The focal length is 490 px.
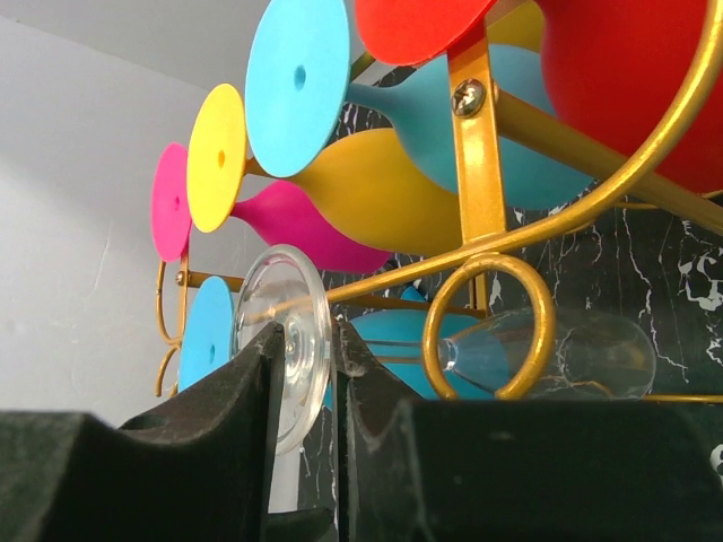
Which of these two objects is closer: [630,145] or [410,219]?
[630,145]

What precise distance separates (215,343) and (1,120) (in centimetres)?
62.0

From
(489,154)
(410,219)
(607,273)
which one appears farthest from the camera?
(607,273)

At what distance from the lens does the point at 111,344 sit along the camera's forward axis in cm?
66.2

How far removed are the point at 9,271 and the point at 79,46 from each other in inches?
13.62

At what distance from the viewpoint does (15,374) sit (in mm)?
591

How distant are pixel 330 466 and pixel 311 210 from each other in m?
0.49

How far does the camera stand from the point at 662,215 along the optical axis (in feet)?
1.32

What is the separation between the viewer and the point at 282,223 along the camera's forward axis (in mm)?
334

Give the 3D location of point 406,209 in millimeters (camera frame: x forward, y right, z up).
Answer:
(283, 25, 35)

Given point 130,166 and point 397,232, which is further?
point 130,166

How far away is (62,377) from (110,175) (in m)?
0.29

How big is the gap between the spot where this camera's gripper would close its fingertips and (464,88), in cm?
8.1

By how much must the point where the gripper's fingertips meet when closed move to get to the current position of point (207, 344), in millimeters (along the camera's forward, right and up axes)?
(84, -58, -17)

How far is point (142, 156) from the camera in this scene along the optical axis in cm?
72.6

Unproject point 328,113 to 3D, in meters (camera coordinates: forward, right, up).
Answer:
(0.166, -0.012, 0.053)

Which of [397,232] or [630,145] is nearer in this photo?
[630,145]

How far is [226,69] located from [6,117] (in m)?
0.31

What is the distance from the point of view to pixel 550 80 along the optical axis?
0.19 meters

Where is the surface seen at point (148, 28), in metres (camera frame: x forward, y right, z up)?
(0.655, -0.294, 0.334)

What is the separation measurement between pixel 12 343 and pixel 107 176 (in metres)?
0.26

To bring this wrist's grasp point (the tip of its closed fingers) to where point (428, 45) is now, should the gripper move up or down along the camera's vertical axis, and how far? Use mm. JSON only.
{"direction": "up", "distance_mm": 78}

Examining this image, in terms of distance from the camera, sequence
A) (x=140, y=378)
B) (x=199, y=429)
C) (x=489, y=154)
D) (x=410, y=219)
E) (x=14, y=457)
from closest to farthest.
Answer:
(x=14, y=457) → (x=199, y=429) → (x=489, y=154) → (x=410, y=219) → (x=140, y=378)

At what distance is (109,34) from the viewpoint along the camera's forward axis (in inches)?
26.50

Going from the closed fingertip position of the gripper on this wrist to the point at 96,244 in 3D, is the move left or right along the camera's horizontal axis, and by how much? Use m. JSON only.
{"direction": "left", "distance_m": 0.359}

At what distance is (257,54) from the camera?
205 millimetres

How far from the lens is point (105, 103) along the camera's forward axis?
0.70 m
